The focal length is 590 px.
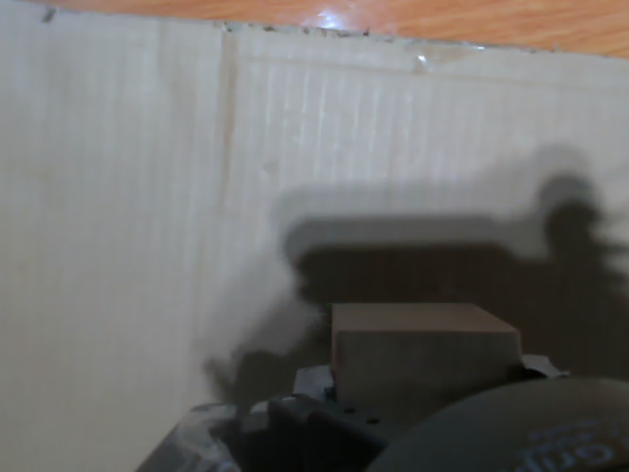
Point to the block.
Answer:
(423, 348)

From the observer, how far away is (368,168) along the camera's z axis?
0.886ft

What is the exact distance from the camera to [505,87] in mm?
266

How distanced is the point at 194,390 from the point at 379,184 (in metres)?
0.129

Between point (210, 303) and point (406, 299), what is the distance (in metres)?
0.091

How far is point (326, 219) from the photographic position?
27.2cm

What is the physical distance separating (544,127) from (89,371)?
0.777ft

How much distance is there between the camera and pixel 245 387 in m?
0.279

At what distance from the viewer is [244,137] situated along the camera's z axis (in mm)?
268

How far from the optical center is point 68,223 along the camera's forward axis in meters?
0.271

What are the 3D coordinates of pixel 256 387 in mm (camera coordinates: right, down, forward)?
(-27, 71, 279)

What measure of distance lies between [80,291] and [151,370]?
0.160 ft

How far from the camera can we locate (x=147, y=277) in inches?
10.78

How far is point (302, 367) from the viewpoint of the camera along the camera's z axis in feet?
0.910

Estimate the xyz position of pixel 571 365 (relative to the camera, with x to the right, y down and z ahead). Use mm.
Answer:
(120, 60, 277)

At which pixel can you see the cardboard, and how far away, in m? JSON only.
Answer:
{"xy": [58, 197], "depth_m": 0.270}
